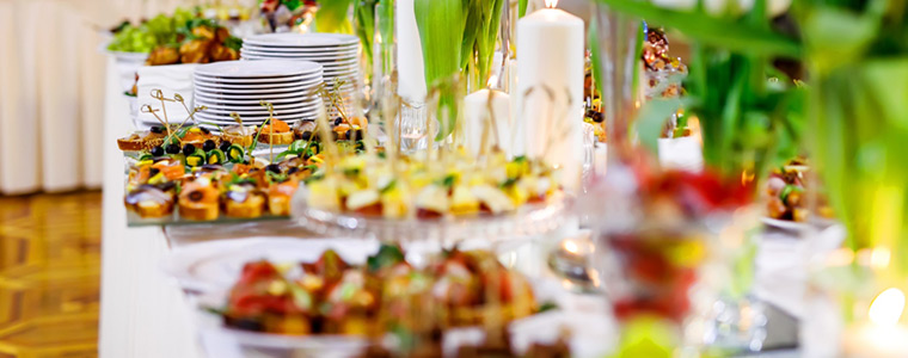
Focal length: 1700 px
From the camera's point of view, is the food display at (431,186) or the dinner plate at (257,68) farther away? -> dinner plate
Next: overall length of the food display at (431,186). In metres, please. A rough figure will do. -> 0.3
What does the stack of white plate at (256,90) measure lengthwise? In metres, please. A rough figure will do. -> 0.2
